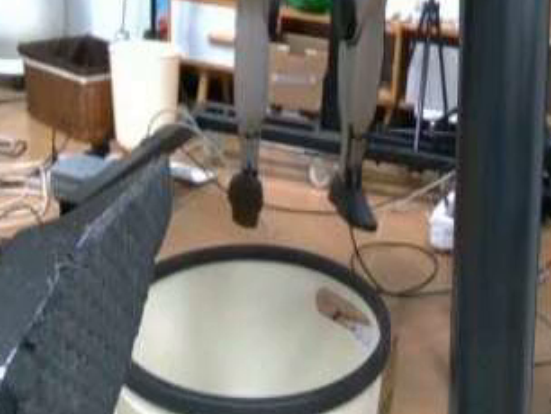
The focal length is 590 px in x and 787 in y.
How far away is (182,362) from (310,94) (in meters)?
1.724

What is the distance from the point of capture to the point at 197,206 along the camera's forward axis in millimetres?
1840

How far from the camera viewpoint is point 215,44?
2.446m

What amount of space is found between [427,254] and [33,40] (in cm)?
191.4

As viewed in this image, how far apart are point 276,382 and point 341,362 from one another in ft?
0.276

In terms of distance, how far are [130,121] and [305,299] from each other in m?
1.674

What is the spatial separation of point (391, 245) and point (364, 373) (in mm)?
1321

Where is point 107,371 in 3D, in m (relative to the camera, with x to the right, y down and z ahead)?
(-0.021, 0.016, 0.080)

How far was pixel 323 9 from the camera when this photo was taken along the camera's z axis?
7.479 feet

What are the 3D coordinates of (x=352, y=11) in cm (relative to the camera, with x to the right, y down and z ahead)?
(16.2, -30.8, 120.3)

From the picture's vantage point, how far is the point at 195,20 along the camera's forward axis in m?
2.460

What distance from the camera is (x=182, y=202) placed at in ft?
6.056

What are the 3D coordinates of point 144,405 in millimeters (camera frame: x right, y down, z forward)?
(-84, 98, 408)

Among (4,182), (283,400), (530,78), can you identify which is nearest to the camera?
(530,78)

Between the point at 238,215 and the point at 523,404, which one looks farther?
the point at 238,215

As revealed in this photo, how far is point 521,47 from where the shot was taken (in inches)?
10.85

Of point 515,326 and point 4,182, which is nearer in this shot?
point 515,326

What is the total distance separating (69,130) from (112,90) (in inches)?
7.71

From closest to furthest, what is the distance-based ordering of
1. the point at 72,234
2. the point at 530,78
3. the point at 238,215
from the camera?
the point at 72,234, the point at 530,78, the point at 238,215

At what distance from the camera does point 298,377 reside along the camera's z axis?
23.45 inches

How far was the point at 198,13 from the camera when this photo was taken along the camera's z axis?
2446 millimetres

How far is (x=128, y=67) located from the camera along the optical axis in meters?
2.088
